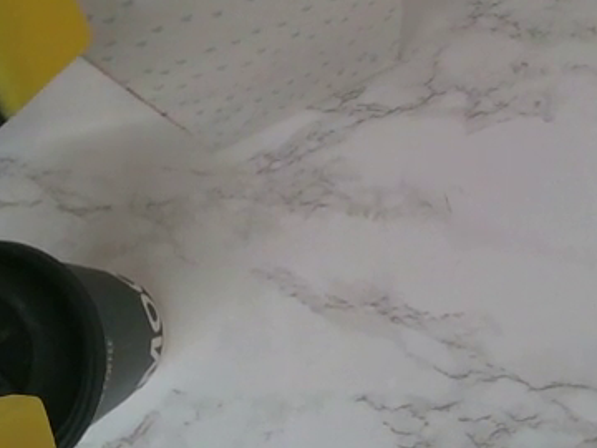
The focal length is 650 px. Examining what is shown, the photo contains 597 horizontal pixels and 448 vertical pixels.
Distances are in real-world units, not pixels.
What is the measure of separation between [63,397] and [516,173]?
0.228 metres

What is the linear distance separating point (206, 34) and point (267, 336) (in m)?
0.174

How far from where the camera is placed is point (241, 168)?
35.1 centimetres

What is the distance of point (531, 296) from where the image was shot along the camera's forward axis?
1.053 ft

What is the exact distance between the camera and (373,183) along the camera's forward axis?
13.32 inches

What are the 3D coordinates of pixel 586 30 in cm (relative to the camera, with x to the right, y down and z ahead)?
(15.2, -10.2, 32.5)

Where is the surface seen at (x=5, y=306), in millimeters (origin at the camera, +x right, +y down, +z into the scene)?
(-98, 27, 234)

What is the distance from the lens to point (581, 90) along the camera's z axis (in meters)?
0.324

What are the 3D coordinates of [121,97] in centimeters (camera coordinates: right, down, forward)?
(-9.6, -7.0, 36.5)

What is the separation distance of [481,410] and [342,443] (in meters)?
0.071

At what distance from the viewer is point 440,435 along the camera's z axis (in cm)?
32.4

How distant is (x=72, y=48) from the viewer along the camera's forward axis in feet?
0.516

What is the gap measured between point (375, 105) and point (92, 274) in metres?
0.162

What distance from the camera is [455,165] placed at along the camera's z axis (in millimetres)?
332

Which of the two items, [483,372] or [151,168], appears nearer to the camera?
[483,372]

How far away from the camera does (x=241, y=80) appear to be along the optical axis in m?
0.268

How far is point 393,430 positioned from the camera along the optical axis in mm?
328

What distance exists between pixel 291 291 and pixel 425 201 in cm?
8.3

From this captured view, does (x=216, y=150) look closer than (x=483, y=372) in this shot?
No

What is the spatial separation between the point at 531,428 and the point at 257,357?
0.141 m

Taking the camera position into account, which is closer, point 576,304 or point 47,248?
point 576,304
